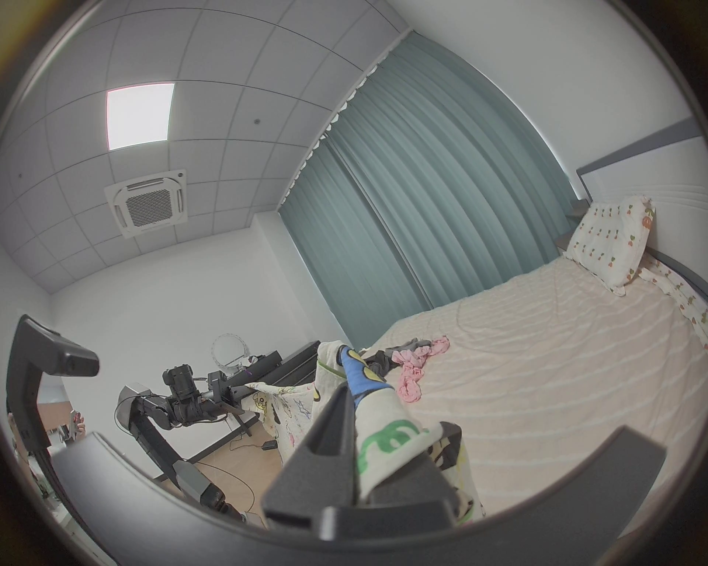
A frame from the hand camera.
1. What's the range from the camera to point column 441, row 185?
151.0 cm
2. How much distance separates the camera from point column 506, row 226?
127.8 cm
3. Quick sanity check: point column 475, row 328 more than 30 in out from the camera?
yep
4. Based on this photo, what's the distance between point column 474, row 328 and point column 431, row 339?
28.3 cm
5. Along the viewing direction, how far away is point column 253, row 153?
184.9 cm
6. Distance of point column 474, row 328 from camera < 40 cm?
nope
